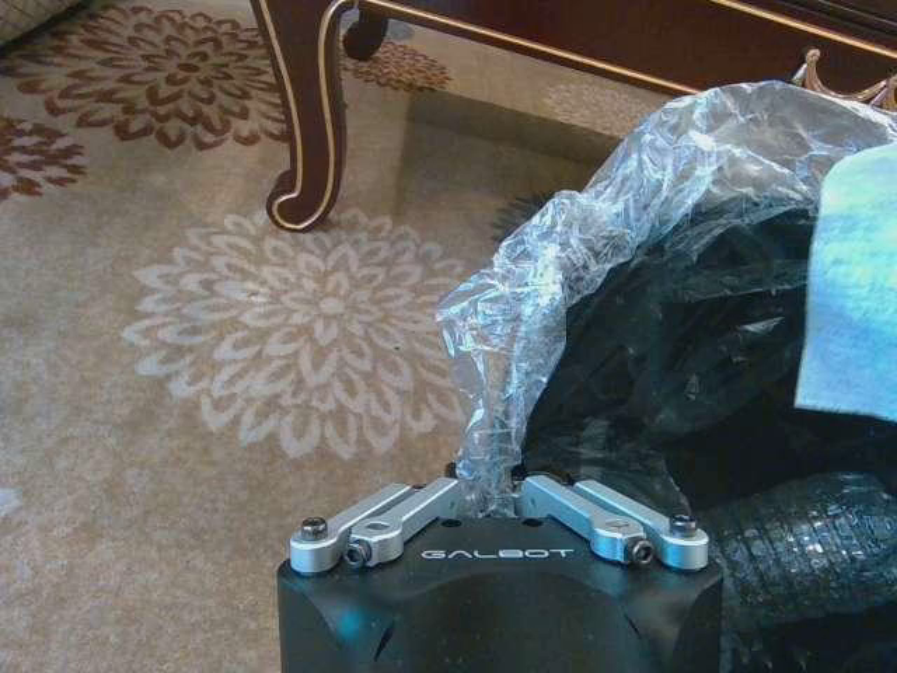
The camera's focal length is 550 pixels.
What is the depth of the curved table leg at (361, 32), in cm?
121.3
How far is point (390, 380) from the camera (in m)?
0.65
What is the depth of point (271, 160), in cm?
90.5
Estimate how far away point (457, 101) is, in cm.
126.1
